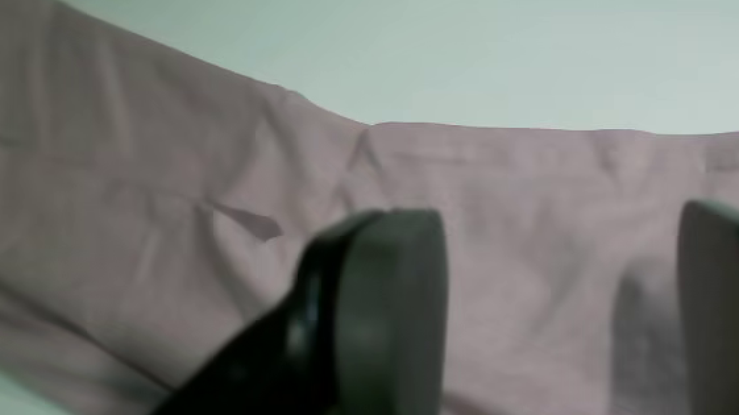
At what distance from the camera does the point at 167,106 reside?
1.052 feet

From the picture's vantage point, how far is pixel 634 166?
0.812 feet

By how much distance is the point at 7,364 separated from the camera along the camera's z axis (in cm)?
31.0

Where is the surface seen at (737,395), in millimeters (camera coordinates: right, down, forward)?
(43, 22, 77)

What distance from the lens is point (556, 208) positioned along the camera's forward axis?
0.254 meters

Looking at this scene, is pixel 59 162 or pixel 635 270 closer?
pixel 635 270

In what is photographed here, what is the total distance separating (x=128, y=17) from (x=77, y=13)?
0.069ft

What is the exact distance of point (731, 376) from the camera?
78mm

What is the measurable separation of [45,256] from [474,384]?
17.7 centimetres

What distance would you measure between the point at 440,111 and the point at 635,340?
11.5cm

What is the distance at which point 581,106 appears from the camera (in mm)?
264

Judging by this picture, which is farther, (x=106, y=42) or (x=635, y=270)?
(x=106, y=42)

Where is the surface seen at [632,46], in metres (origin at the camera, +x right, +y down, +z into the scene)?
(0.099, -0.061, 0.265)

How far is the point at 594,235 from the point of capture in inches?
9.66

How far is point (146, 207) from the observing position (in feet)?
1.008

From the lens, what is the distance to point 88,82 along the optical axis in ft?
1.109

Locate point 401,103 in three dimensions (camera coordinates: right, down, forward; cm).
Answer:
(1.4, -4.0, 29.0)

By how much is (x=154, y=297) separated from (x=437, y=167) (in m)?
0.116

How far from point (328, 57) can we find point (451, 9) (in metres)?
0.052

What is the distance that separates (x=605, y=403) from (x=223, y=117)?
0.607 ft
